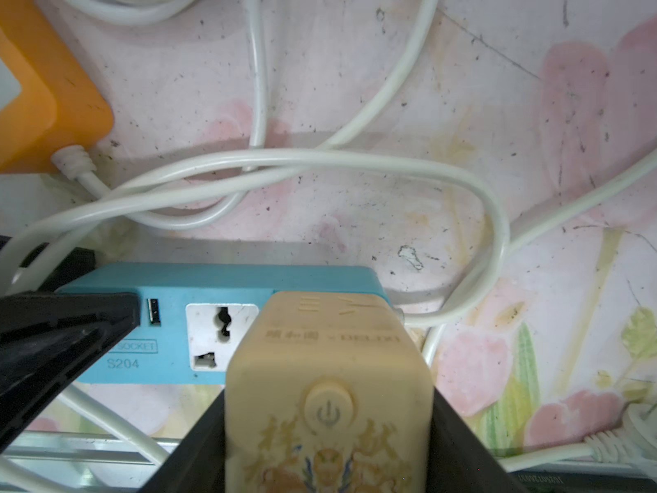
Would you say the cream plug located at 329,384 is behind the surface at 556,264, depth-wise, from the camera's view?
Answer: No
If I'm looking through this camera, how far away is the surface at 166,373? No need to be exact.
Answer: 13 centimetres
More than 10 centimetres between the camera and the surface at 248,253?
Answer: Yes
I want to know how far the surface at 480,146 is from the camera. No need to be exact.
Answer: 15 centimetres
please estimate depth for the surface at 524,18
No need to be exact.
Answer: 13 centimetres
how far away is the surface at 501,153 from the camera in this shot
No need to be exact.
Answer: 15 centimetres
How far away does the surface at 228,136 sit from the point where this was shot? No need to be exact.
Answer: 14 centimetres
